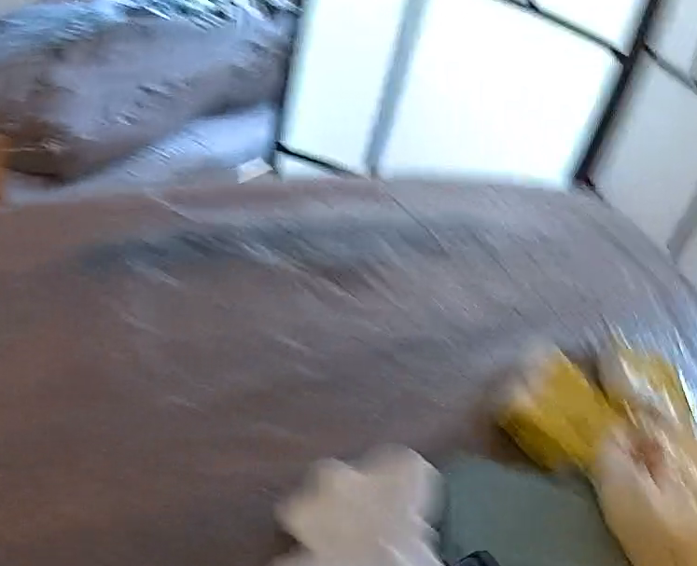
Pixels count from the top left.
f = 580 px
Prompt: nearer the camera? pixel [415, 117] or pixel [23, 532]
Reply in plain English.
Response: Comparing how far pixel [415, 117] and pixel [23, 532] are from the camera, the nearer is pixel [23, 532].

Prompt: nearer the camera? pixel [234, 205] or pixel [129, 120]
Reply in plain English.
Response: Comparing how far pixel [234, 205] and pixel [129, 120] are from the camera, the nearer is pixel [234, 205].

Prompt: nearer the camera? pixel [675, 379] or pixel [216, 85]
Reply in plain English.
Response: Comparing how far pixel [675, 379] and pixel [216, 85] are from the camera, the nearer is pixel [675, 379].

